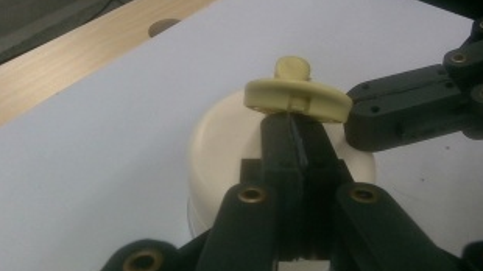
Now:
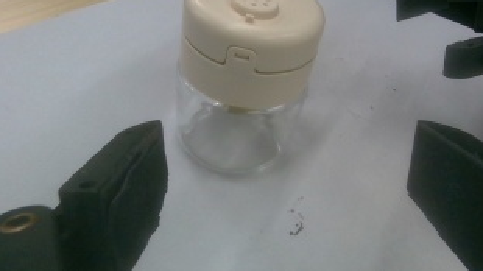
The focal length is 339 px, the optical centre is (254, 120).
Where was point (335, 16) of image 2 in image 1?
[371, 47]
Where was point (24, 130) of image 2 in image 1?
[23, 269]
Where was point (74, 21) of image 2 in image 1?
[75, 97]
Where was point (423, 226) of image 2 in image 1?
out of view
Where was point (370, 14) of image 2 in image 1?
[411, 38]
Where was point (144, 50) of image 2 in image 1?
[153, 131]
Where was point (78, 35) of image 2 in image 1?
[80, 117]
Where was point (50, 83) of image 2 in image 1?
[51, 194]
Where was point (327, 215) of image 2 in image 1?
out of view
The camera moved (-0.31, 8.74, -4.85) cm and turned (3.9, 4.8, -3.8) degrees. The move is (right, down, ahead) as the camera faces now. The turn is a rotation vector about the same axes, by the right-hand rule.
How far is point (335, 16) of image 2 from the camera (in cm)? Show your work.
Match in image 1: (371, 47)
Lens distortion: small
Without the rotation = (371, 47) rotated by (-3.9, -4.8, 3.8) degrees = (343, 79)
Disparity in y = 79 - 16 = 63 px
Pixels from centre = 79 - 120 = -41 px
Depth = (focal length * move down - pixels from centre * move ahead) / disparity = (339 * 8.74 - (-41) * (-4.85)) / 63 = (2962.86 - 198.85) / 63 = 2764.01 / 63 = 43.9 cm
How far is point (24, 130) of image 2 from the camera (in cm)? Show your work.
Match in image 1: (23, 269)
Lens distortion: small
Without the rotation = (23, 269) rotated by (-3.9, -4.8, 3.8) degrees = (-41, 290)
Disparity in y = 290 - 130 = 160 px
Pixels from centre = 290 - 120 = 170 px
Depth = (focal length * move down - pixels from centre * move ahead) / disparity = (339 * 8.74 - 170 * (-4.85)) / 160 = (2962.86 - (-824.5)) / 160 = 3787.36 / 160 = 23.7 cm
